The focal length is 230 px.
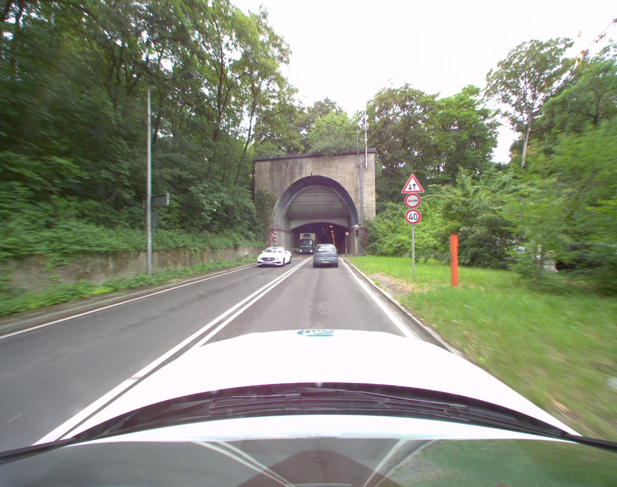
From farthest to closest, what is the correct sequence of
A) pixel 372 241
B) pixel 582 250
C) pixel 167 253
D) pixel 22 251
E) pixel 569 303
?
1. pixel 372 241
2. pixel 167 253
3. pixel 22 251
4. pixel 582 250
5. pixel 569 303

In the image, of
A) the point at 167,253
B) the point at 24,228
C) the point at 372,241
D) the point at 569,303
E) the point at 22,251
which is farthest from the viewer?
the point at 372,241

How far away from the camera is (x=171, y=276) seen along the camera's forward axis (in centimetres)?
1001

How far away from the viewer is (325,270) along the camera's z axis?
13.9 metres

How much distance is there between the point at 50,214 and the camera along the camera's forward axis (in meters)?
7.87

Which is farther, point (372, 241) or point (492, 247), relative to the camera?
point (372, 241)

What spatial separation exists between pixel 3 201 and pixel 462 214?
18448 mm

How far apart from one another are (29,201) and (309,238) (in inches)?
1334

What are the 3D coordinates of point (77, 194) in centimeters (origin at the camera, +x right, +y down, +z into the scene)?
(-1014, -201, 992)

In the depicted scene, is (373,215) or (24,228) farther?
(373,215)

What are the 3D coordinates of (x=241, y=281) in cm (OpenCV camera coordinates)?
(-306, 166, 987)

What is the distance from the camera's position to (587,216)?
6731 mm

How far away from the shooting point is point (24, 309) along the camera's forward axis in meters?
5.14

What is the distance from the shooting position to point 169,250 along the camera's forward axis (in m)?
11.5

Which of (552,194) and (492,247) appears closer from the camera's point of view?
(552,194)

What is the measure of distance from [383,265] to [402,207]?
1609cm

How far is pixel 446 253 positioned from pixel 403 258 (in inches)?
286

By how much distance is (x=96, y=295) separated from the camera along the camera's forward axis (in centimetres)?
672

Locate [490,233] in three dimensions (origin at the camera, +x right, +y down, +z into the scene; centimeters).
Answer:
(865, -39, 1127)

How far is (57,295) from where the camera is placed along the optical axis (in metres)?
5.72

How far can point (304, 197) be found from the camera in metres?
34.0

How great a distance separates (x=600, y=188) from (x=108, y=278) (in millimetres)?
15115

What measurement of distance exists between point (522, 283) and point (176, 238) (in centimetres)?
1507
